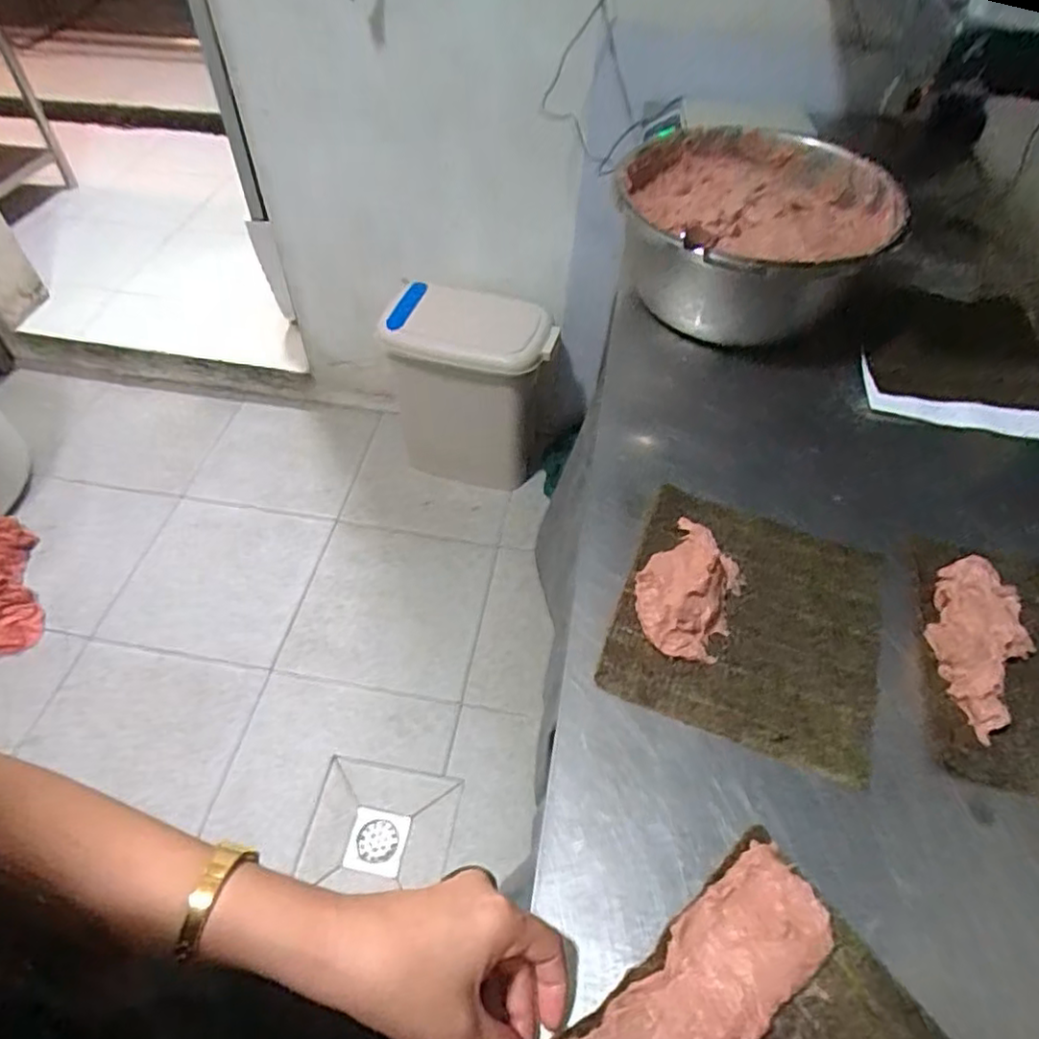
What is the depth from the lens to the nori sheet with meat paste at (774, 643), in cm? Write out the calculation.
Opposite edges: (617, 601), (877, 689)
Physical size across the view ≈ 20.3 cm
Size in pixels = √((877 − 617)² + (689 − 601)²) = 274 px
Focal length ≈ 660 px
Depth = focal length × physical size / size in pixels = 660 × 20.3 / 274 = 48.9 cm
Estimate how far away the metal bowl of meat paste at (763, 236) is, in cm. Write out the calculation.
Opposite edges: (620, 212), (911, 212)
Physical size across the view ≈ 31.4 cm
Size in pixels = 911 − 620 = 291 px
Depth = focal length × physical size / size in pixels = 660 × 31.4 / 291 = 71.2 cm
